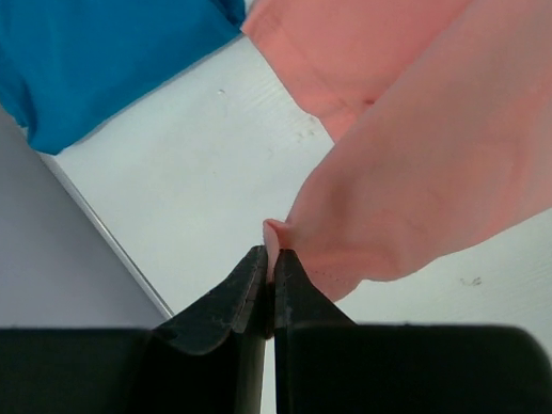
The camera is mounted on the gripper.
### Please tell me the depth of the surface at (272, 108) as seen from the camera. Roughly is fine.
roughly 35 cm

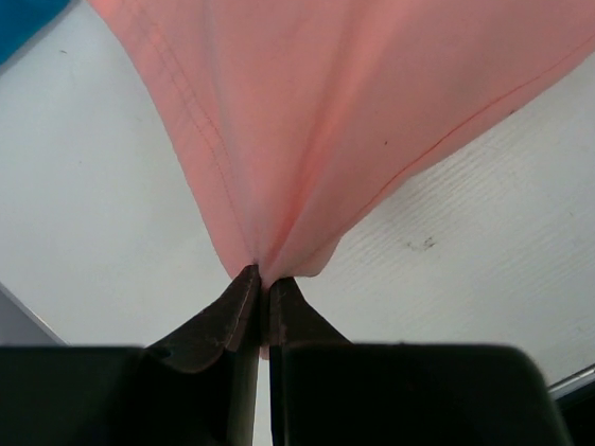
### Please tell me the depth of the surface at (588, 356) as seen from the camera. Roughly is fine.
roughly 28 cm

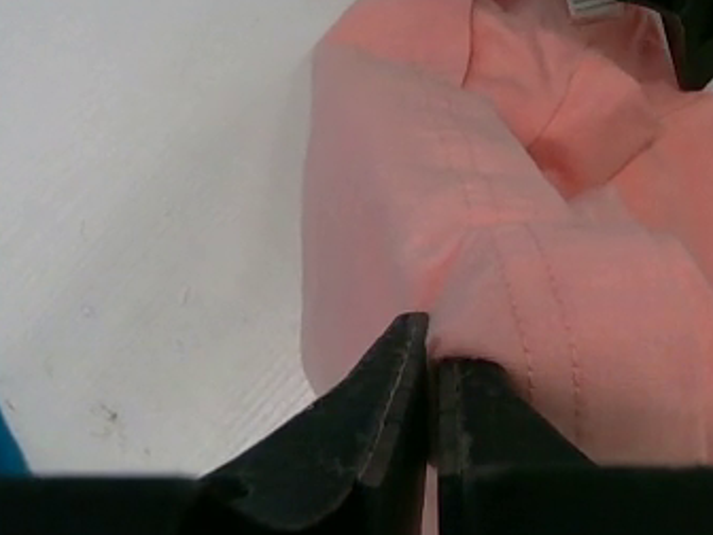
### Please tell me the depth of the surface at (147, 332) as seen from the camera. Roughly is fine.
roughly 38 cm

